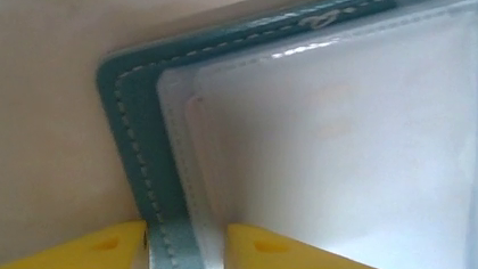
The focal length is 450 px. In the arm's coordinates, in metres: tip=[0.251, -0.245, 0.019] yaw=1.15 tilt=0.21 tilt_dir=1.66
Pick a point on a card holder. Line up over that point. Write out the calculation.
Card holder: at (124, 100)
Where the gripper would land: (185, 235)
Error right in the picture ≈ -0.012 m
Error up in the picture ≈ 0.032 m
Picture right, in the arm's axes = (cos(yaw), sin(yaw)) = (cos(1.15), sin(1.15)) = (0.408, 0.913)
Picture up, in the arm's axes = (-sin(yaw), cos(yaw)) = (-0.913, 0.408)
Move = error right * picture right + error up * picture up = -0.012 * (0.408, 0.913) + 0.032 * (-0.913, 0.408) = (-0.034, 0.002) m
Target = tip + move = (0.251, -0.245) + (-0.034, 0.002) = (0.217, -0.243) m
Length of the move = sqrt((-0.034)^2 + 0.002^2) = 0.034 m
Lined up before moving (within 0.02 m)? 0.034 >= 0.02, so no
